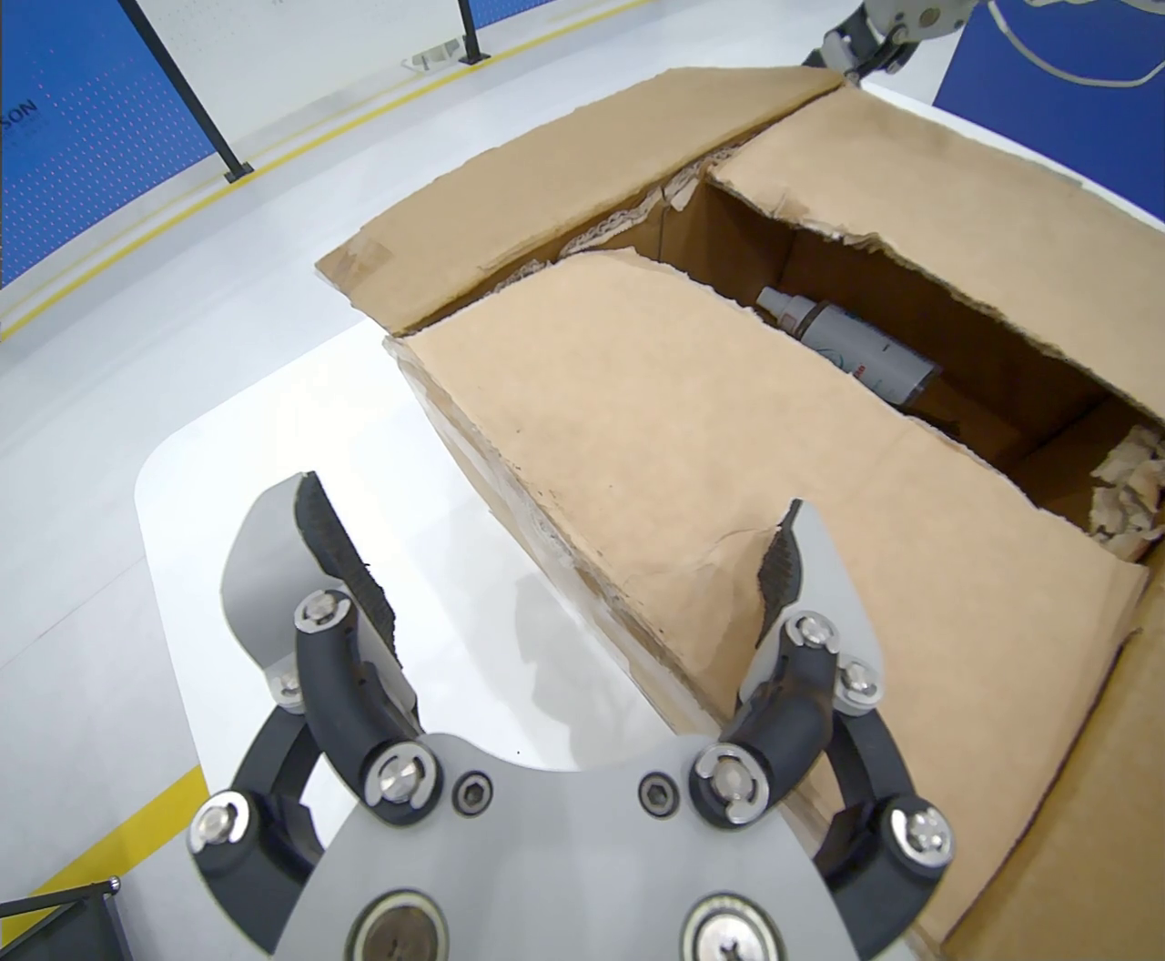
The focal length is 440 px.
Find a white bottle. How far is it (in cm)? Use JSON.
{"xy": [845, 348], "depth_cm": 28.5}
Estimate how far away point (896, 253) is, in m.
0.171
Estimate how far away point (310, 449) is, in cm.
34.9
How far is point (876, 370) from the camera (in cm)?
27.3
